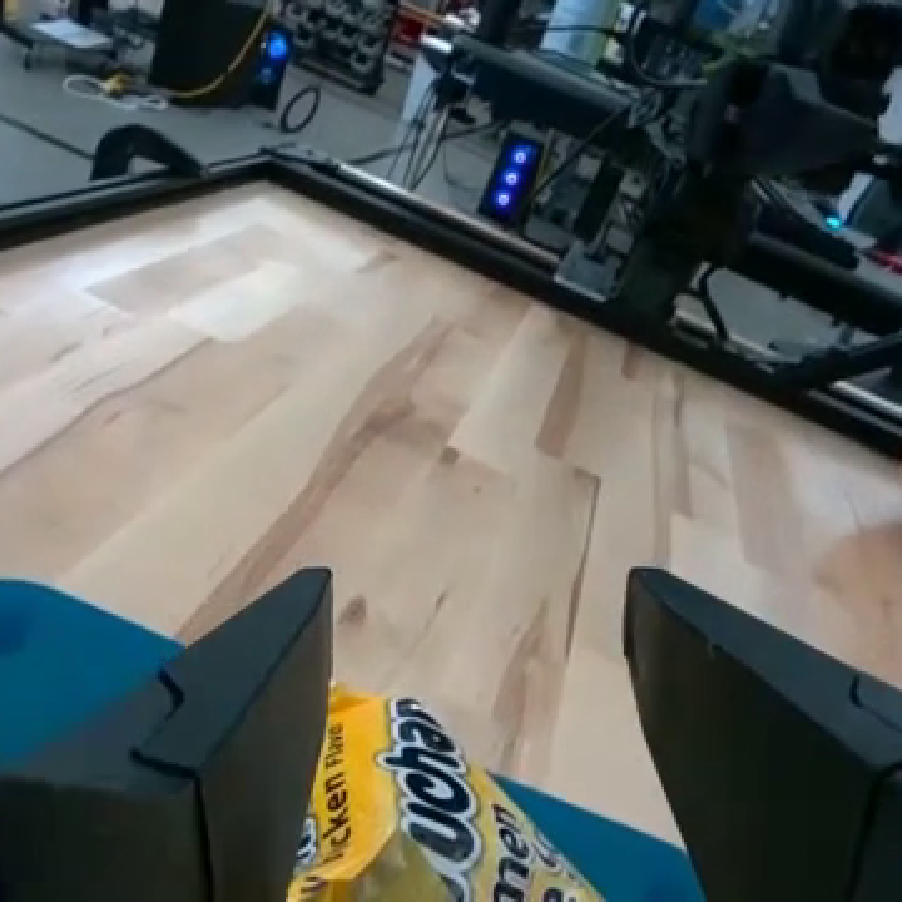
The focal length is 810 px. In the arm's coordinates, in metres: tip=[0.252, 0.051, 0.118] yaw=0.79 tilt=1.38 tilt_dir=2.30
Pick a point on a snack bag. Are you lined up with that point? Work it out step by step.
Snack bag: at (419, 835)
Where the gripper would land if it went straight down: (382, 807)
Offset right in the picture ~ 0.006 m
Offset up in the picture ~ -0.004 m
Picture right, in the arm's axes = (cos(yaw), sin(yaw)) = (cos(0.79), sin(0.79)) = (0.704, 0.710)
Picture up, in the arm's axes = (-sin(yaw), cos(yaw)) = (-0.710, 0.704)
Move = offset right * picture right + offset up * picture up = 0.006 * (0.704, 0.710) + (-0.004) * (-0.710, 0.704) = (0.007, 0.001) m
Goal = tip + move = (0.252, 0.051) + (0.007, 0.001) = (0.259, 0.052) m
Distance to move = sqrt(0.007**2 + 0.001**2) = 0.007 m
Lined up (within 0.02 m)? 0.007 < 0.02, so yes
